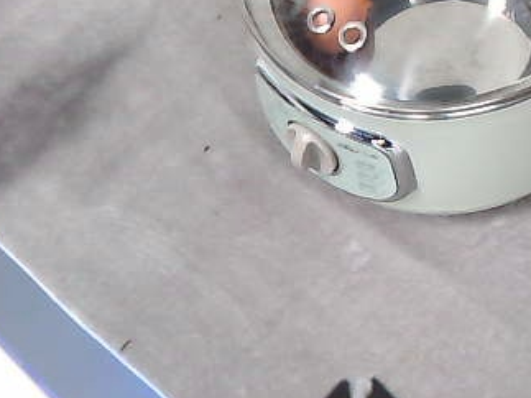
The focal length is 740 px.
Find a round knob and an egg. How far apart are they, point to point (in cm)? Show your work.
Round knob: at (311, 155), depth ≈ 44.7 cm
Egg: at (337, 2), depth ≈ 41.4 cm
Offset across the image ≈ 8.2 cm
Depth offset = 44.7 − 41.4 = 3.3 cm
Total distance = √(offset across the image² + depth offset²) = √(8.2² + 3.3²) = 8.8 cm
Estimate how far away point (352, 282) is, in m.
0.503
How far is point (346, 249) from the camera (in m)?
0.513
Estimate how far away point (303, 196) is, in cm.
53.3
